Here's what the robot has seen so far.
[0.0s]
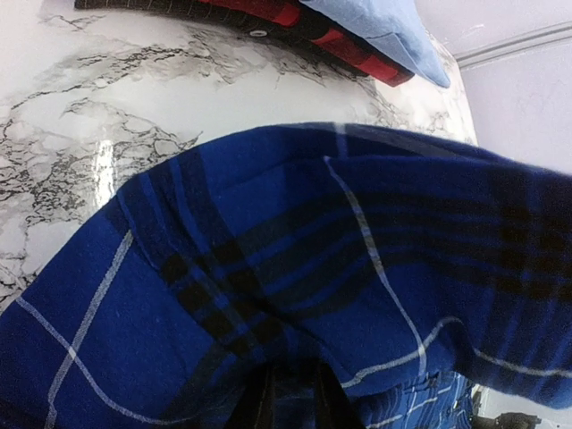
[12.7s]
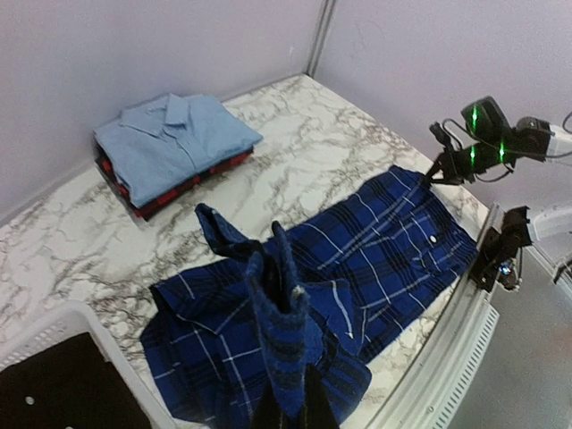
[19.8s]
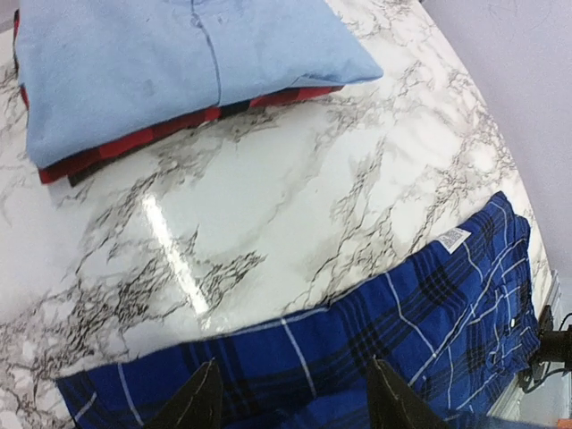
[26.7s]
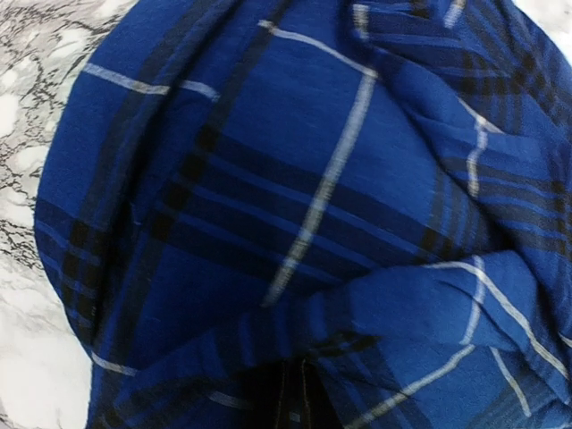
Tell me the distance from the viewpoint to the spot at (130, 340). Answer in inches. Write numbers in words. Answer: Three inches
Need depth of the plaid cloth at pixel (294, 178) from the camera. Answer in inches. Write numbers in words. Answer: Four inches
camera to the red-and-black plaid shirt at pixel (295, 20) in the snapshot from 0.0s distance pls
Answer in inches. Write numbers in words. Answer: Six inches
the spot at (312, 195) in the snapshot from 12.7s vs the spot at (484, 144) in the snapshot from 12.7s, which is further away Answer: The spot at (312, 195) in the snapshot from 12.7s
